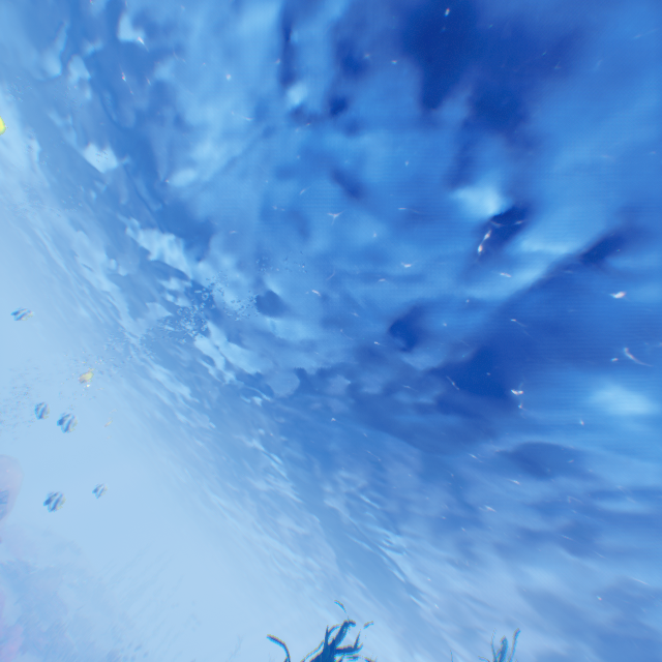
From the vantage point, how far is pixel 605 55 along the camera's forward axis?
4492 millimetres

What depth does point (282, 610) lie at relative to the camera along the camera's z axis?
139 ft

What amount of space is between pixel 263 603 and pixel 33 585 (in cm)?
3862

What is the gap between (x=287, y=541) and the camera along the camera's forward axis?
25500 millimetres

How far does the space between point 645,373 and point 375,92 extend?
7.27 m

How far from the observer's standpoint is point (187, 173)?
1101cm

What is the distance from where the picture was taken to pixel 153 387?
2683cm

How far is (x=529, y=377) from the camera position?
7371mm

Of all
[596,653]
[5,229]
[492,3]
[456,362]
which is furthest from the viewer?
[5,229]

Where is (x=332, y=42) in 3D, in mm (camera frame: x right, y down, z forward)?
(30, -5606, 6441)

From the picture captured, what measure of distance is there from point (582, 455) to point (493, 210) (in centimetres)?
590

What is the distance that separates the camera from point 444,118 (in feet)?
19.5

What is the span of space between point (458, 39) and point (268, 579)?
4729cm

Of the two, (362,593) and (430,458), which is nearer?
(430,458)

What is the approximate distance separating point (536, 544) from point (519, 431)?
432 cm

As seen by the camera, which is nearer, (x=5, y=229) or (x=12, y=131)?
(x=12, y=131)

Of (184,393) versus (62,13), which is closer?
(62,13)

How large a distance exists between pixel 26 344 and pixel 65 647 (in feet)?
253

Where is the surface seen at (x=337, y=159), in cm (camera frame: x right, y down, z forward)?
(15, -392, 757)

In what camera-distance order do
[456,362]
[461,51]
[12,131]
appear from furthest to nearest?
[12,131] → [456,362] → [461,51]

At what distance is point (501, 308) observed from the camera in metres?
7.00

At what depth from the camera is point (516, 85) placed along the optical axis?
5.17m

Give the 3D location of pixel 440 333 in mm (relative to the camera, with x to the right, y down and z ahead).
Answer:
(2702, 64, 8195)
